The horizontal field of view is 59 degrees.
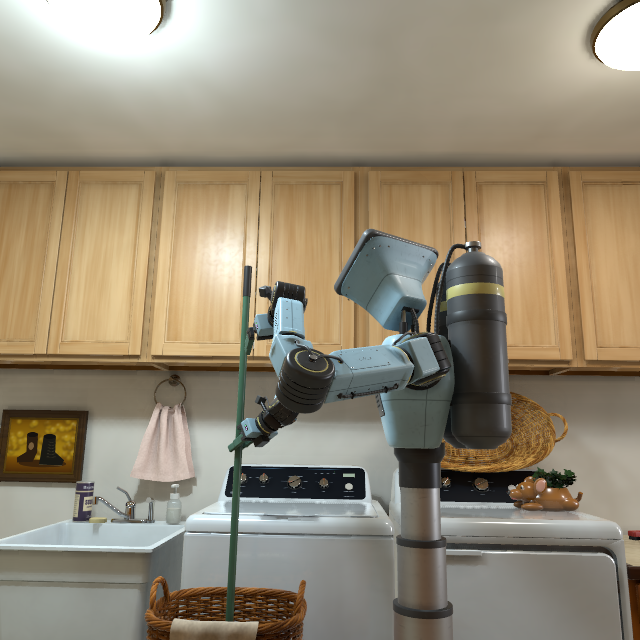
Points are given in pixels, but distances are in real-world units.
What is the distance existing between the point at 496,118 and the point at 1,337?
2.281 meters

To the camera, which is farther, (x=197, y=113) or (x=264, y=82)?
(x=197, y=113)

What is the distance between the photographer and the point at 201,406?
2.663 metres

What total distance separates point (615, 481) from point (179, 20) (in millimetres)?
2560

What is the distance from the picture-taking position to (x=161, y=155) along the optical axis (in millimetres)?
2578

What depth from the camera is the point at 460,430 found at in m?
1.318

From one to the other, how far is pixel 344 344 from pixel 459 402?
107.7 centimetres

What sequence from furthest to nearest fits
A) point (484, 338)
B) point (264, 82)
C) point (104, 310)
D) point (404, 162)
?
1. point (404, 162)
2. point (104, 310)
3. point (264, 82)
4. point (484, 338)

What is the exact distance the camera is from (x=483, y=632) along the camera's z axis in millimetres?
1710

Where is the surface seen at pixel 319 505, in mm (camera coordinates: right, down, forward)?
(-2, 701, 2114)

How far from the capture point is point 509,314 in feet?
7.848

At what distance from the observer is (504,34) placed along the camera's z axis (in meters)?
1.783

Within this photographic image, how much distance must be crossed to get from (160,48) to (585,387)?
228.9 centimetres

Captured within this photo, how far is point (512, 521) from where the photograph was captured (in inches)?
70.63

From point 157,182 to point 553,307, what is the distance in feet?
6.074

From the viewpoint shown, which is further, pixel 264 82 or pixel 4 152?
pixel 4 152

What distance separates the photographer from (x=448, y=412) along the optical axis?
136.6 centimetres

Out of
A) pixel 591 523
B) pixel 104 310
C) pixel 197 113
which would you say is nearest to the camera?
pixel 591 523

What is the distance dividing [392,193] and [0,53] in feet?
5.190

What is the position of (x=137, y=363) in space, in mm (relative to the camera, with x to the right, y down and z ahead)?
(-855, 204, 2623)

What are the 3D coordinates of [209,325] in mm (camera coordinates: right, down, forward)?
(-478, 24, 2421)

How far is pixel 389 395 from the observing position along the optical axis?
4.390 feet

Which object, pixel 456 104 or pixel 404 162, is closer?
pixel 456 104
